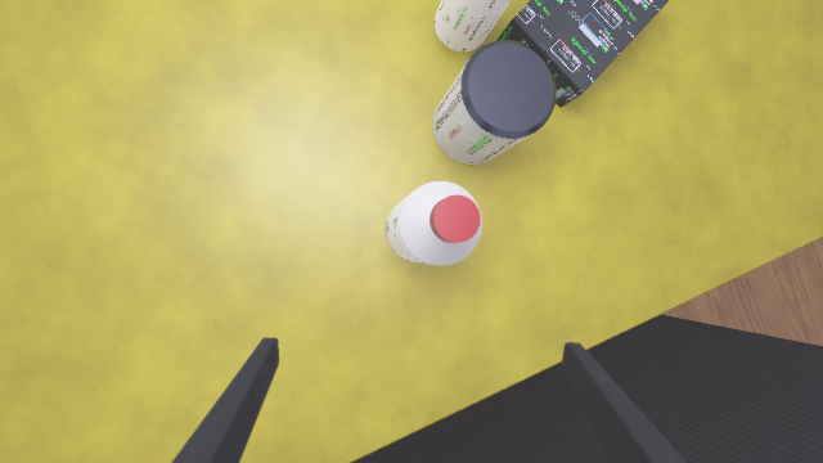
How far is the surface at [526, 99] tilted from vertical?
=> ~90°
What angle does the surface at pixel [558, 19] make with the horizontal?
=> ~0°
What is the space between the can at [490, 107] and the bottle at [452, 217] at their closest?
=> ~4.4 centimeters
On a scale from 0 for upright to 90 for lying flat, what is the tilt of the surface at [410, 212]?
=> ~31°
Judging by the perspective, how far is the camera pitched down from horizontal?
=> ~81°
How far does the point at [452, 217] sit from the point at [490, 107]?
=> ~9.9 centimeters
